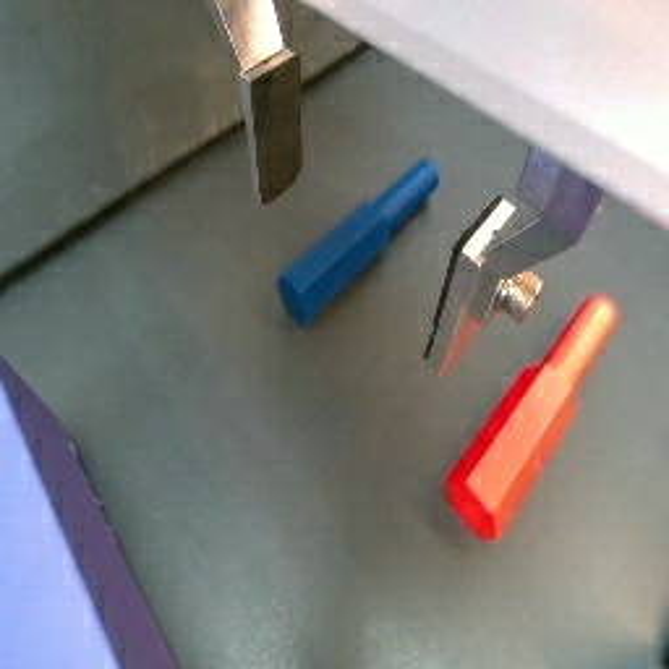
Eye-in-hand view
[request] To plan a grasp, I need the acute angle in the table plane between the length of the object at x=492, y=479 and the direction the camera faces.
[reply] 44°.
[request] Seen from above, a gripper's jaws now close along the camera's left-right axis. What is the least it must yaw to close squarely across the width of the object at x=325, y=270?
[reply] 47°.
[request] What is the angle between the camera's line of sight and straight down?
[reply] 35°.
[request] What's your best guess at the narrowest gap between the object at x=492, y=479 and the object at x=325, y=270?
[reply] 0.08 m.
